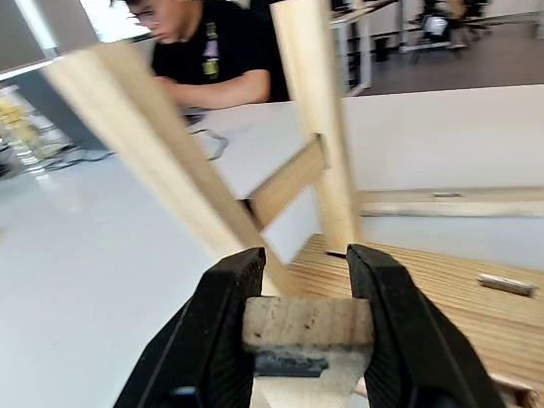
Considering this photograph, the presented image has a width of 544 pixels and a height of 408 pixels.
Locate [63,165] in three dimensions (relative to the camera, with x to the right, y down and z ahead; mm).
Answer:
(-552, -97, 871)

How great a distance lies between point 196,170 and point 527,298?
246mm

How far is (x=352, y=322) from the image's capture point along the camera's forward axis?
0.064 meters

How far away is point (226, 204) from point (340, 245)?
0.503ft

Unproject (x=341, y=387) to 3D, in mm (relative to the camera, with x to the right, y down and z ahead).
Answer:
(18, 49, 74)

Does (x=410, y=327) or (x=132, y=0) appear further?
(x=132, y=0)

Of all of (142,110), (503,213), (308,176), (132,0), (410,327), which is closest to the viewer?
(410,327)

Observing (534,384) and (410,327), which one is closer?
(410,327)

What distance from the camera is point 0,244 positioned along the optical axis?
22.07 inches

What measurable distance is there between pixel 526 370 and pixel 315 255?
0.182 metres

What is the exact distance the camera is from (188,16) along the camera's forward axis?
1035 millimetres

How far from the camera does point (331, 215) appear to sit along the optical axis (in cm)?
27.3

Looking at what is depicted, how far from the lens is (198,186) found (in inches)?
6.03

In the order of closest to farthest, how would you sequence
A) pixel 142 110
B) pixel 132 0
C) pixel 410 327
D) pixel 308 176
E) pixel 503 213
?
pixel 410 327 < pixel 142 110 < pixel 308 176 < pixel 503 213 < pixel 132 0

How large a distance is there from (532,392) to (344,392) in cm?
16.4

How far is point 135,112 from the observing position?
0.436 ft

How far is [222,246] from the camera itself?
177 mm

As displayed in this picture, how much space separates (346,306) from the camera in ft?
0.219

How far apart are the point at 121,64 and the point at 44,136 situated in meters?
1.055

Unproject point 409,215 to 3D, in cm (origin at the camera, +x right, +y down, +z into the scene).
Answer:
(16.3, 1.3, 34.2)

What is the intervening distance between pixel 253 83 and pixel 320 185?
0.791 metres

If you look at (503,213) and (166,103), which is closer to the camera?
(166,103)

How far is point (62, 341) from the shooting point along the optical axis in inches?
12.51
